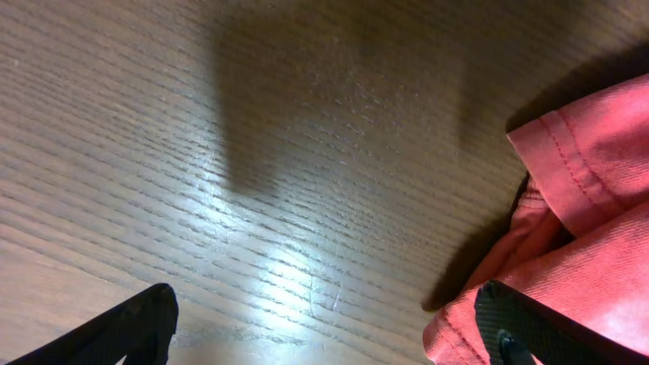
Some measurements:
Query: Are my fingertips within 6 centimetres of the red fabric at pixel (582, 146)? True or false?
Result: False.
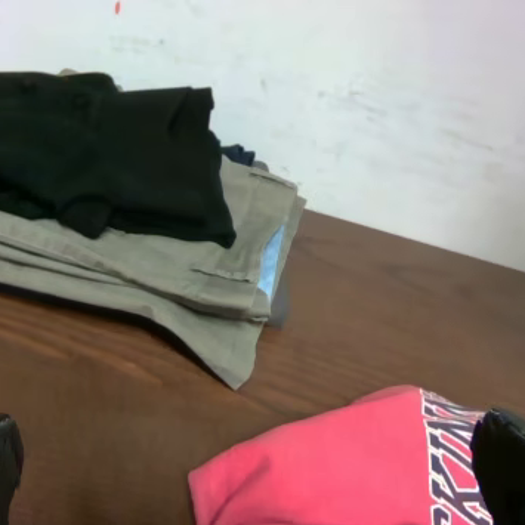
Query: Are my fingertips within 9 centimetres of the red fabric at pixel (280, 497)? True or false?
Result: False.
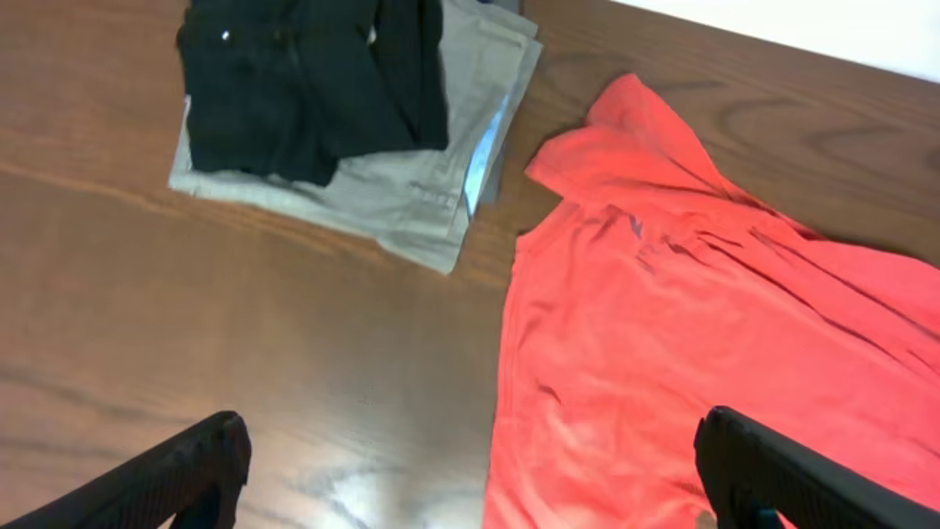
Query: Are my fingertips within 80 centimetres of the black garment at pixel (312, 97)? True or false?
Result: True.
